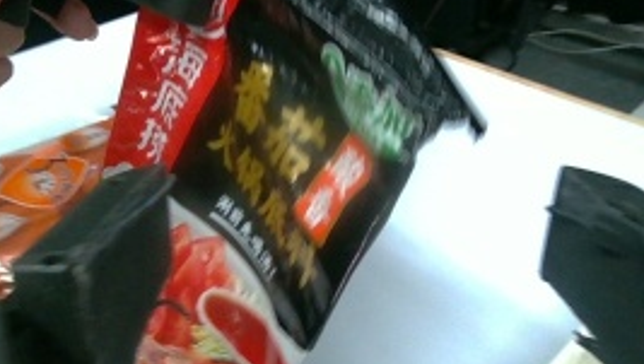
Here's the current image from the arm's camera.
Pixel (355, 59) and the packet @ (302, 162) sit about 38 mm from each other.
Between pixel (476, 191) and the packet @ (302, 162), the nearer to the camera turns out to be the packet @ (302, 162).
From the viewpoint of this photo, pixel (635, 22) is 1963 mm away.
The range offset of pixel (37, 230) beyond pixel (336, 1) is 163 mm.
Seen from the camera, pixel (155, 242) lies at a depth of 91 mm.
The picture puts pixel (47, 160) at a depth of 370 mm.
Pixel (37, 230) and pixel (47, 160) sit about 70 mm from each other.
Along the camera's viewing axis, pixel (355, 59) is 148 mm out.
